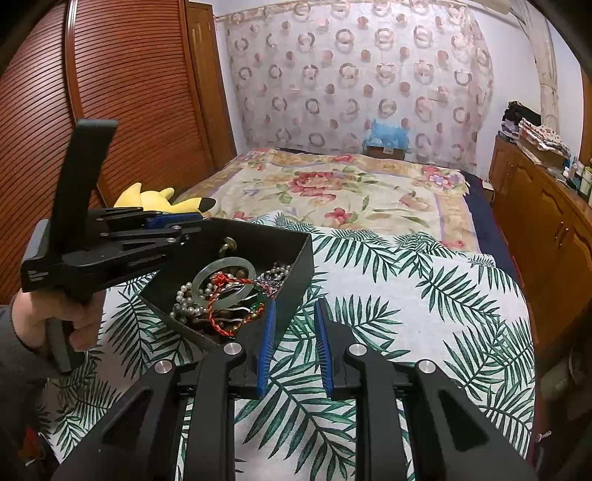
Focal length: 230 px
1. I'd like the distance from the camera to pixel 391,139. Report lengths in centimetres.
157.0
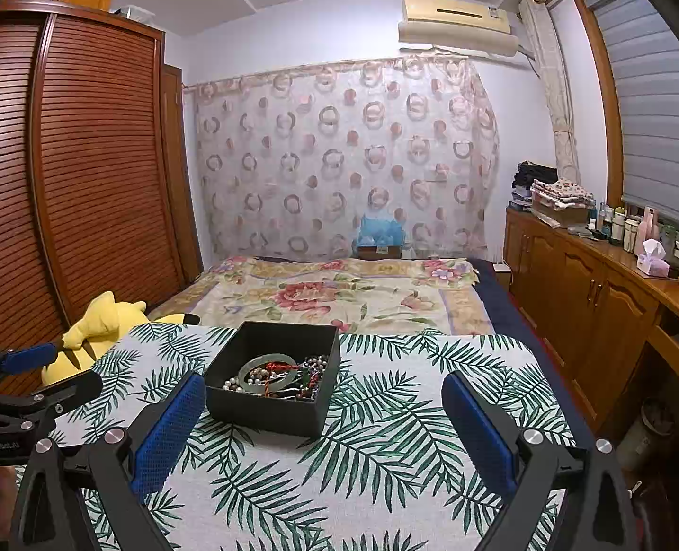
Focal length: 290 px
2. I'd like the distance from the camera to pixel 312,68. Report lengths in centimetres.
175.5
